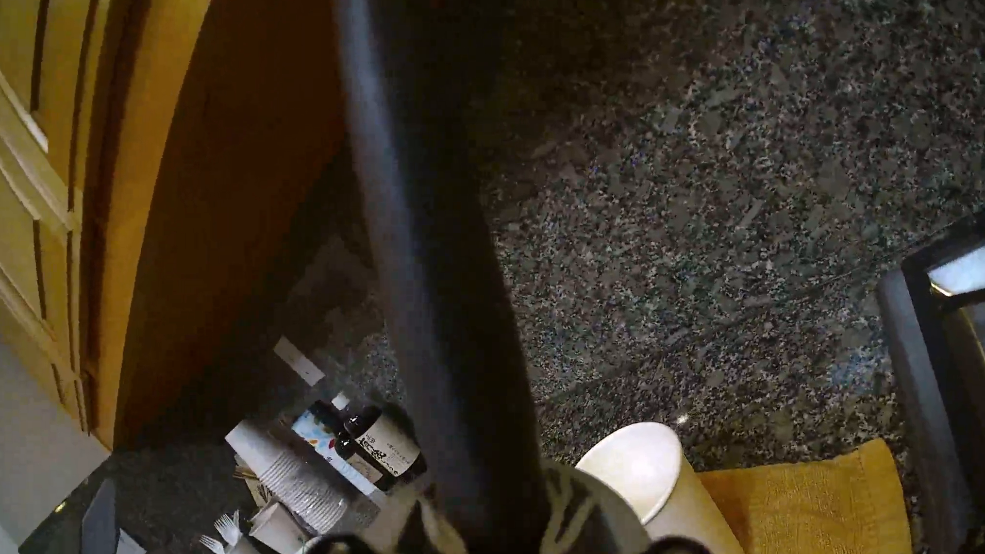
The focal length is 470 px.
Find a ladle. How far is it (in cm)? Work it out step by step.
Position in the image: (425, 230)
Edge pixels: (381, 289), (497, 259)
Apparent span = sqrt((497 - 381)^2 + (289 - 259)^2) = 120 px
Real span: about 2.1 cm
Depth = focal length * real span / apparent span = 470 * 2.1 / 120 = 8.2 cm
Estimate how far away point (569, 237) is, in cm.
53.1
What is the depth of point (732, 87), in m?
0.38
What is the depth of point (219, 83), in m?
0.28
